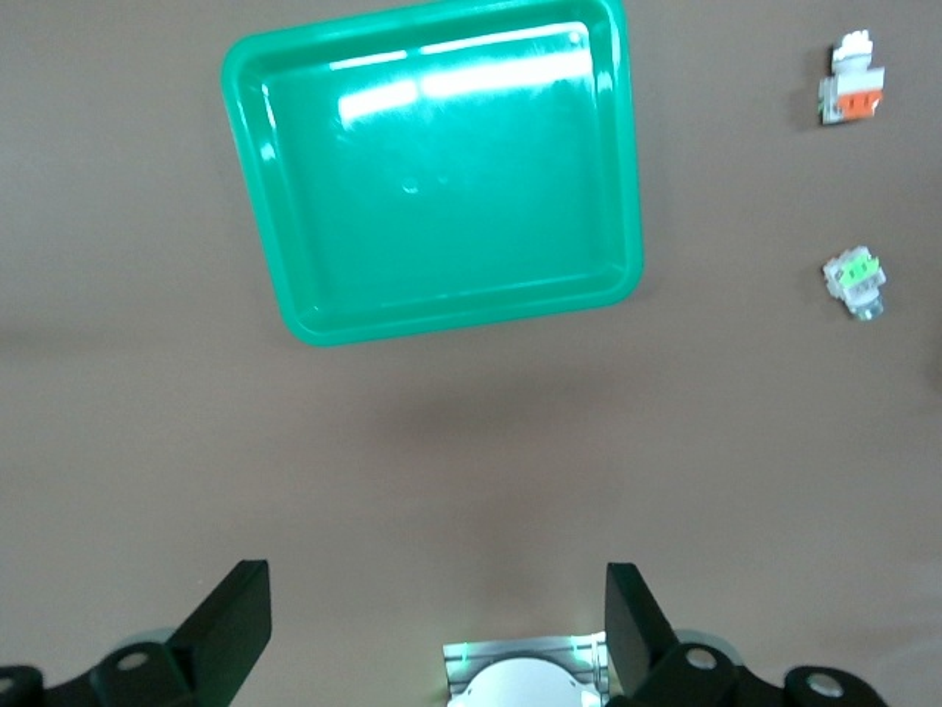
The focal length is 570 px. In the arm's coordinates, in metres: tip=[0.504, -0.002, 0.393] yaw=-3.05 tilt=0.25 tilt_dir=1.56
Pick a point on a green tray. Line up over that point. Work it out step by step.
Green tray: pixel (439, 162)
Where the gripper would land: (474, 284)
Offset right in the picture ≈ -0.028 m
Offset up in the picture ≈ 0.110 m
Picture right, in the arm's axes = (cos(yaw), sin(yaw)) = (cos(-3.05), sin(-3.05)) = (-0.996, -0.091)
Picture up, in the arm's axes = (-sin(yaw), cos(yaw)) = (0.091, -0.996)
Move = offset right * picture right + offset up * picture up = -0.028 * (-0.996, -0.091) + 0.110 * (0.091, -0.996) = (0.038, -0.107) m
Target = tip + move = (0.504, -0.002) + (0.038, -0.107) = (0.542, -0.109) m
Length of the move = sqrt(0.038^2 + (-0.107)^2) = 0.114 m
Lined up before the move (within 0.02 m)? 0.114 >= 0.02, so no
